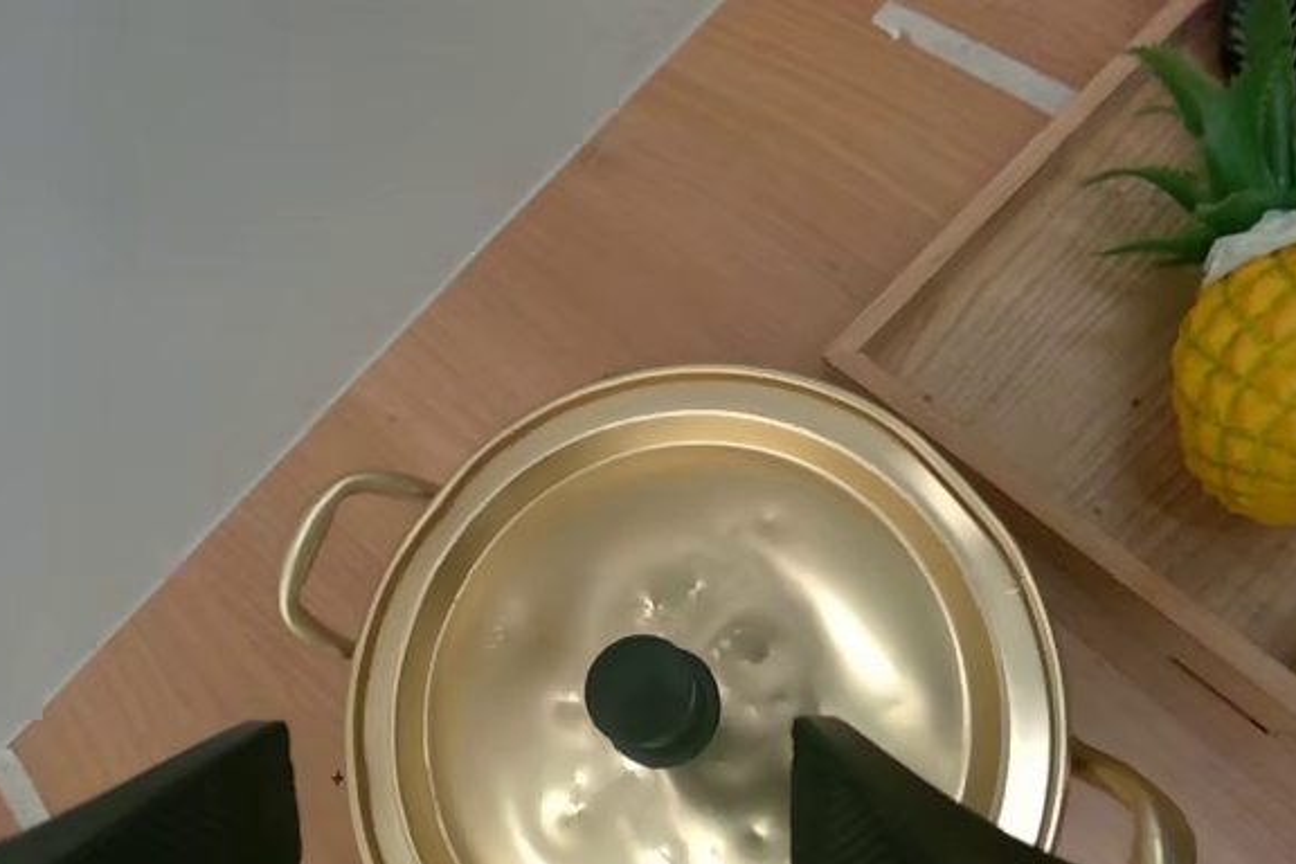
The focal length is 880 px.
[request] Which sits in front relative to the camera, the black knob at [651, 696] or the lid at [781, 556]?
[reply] black knob
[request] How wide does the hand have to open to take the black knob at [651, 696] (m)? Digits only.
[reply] 0.030
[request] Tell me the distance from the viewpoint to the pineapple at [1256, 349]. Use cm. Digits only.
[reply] 20.4
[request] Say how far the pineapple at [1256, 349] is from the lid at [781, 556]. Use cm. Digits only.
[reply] 12.2
